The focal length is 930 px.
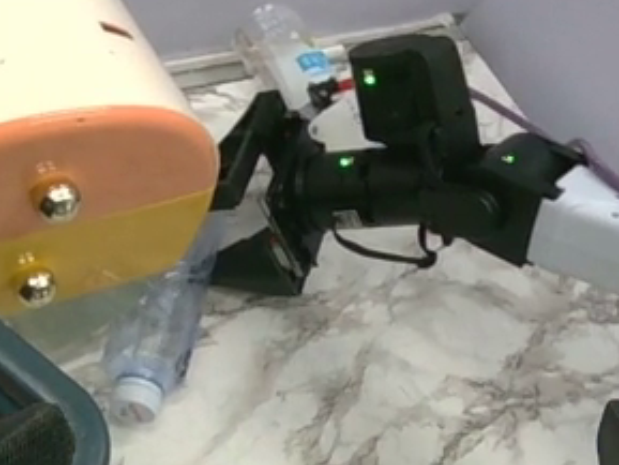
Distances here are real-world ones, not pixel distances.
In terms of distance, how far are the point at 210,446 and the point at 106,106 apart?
291mm

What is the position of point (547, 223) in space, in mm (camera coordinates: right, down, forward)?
(147, -5, 564)

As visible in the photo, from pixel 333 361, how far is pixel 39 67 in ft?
1.204

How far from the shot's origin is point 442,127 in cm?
59.9

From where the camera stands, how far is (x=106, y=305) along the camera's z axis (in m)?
0.597

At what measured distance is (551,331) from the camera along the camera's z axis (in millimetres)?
849

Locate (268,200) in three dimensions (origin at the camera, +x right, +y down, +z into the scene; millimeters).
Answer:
(-27, -21, 646)

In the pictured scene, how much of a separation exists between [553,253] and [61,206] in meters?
0.294

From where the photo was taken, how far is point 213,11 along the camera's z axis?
83.5 centimetres

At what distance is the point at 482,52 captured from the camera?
110.8cm

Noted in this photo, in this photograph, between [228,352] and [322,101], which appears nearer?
[228,352]

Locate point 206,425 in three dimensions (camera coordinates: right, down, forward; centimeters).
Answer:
(-7.2, 13.7, 65.5)

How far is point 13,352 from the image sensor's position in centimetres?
25.6

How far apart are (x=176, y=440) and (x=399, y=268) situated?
269 mm

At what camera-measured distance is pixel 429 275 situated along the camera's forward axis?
828 mm

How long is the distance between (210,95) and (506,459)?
40.8 centimetres

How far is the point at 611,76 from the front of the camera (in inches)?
38.73

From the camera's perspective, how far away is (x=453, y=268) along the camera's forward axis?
0.842 m
